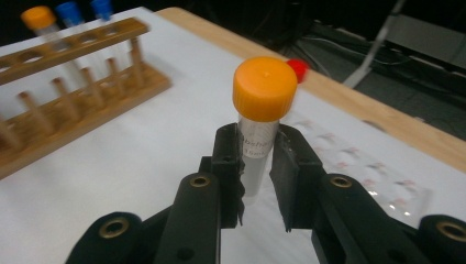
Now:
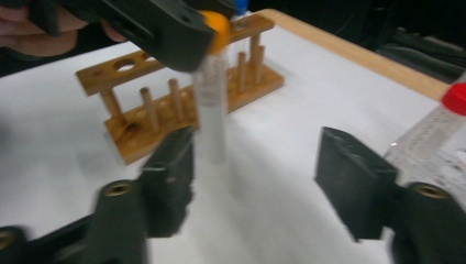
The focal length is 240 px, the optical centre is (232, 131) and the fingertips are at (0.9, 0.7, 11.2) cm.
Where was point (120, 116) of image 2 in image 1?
out of view
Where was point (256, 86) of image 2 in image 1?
[139, 89]
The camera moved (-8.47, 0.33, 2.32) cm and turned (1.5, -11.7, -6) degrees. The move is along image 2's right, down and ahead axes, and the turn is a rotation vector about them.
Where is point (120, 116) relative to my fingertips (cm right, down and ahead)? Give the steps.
Match in image 1: out of view, so can't triangulate
Depth by eye ≈ 26.8 cm
Right of the camera ≈ -12.6 cm
Down from the camera ≈ -1.8 cm
Offset = (right, down, depth) - fingertips = (-12.6, -1.8, 26.8) - (0.9, 0.7, 11.2) = (-13.5, -2.5, 15.6) cm
Is that point where the fingertips would close? no
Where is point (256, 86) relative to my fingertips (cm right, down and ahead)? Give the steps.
Match in image 1: (139, 89)
Lens distortion: small
Without the rotation = (139, 89) rotated by (-1.5, 11.7, 6) degrees = (196, 91)
Parallax in x = 196 - 256 = -60 px
Pixels from centre = 196 - 232 = -36 px
Depth = (focal length × move right - pixels from centre × move ahead) / parallax = (240 × (-8.47) - (-36) × 2.32) / (-60) = (-2032.8 - (-83.52)) / (-60) = -1949.28 / (-60) = 32.5 cm
Right of the camera = (x - centre x) × depth / focal length = (256 - 232) × 32.5 / 240 = 3.2 cm
Down from the camera = (y - centre y) × depth / focal length = (86 - 131) × 32.5 / 240 = -6.1 cm
Offset = (right, down, depth) - fingertips = (3.2, -6.1, 32.5) - (0.9, 0.7, 11.2) = (2.3, -6.8, 21.3) cm
Is that point where the fingertips would close? no
